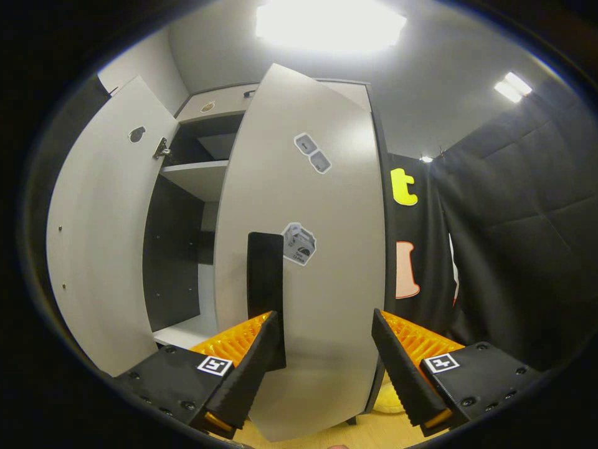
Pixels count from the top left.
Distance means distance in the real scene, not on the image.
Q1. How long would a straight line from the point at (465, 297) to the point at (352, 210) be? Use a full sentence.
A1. The distance separating the point at (465, 297) and the point at (352, 210) is roughly 931 millimeters.

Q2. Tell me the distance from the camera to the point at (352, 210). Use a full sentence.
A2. The z-distance from the camera to the point at (352, 210) is 284 millimeters.

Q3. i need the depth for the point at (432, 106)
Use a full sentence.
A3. Looking through the camera, the point at (432, 106) is about 898 millimeters away.

